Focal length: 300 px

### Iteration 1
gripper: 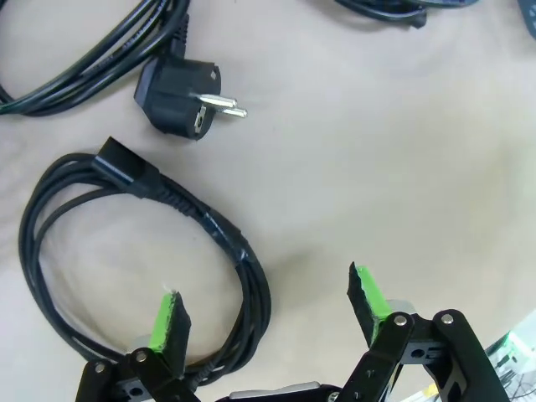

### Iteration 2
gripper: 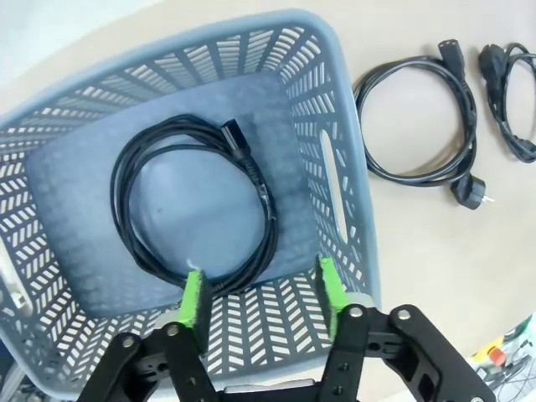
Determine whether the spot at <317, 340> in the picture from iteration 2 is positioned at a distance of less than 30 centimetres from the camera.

yes

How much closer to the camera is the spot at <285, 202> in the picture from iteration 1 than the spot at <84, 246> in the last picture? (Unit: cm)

10.5 centimetres

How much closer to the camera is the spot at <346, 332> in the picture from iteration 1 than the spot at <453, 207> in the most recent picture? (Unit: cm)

10.6 centimetres

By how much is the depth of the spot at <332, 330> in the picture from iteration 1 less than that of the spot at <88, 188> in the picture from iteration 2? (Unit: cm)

5.6 centimetres

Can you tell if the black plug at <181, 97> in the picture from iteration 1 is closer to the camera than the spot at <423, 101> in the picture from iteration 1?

yes

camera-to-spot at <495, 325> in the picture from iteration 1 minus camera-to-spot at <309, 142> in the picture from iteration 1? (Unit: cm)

8.7 centimetres

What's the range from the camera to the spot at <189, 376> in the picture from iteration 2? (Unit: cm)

7.8 centimetres

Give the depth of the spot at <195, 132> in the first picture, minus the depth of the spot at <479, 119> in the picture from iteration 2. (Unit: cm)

-15.6 centimetres

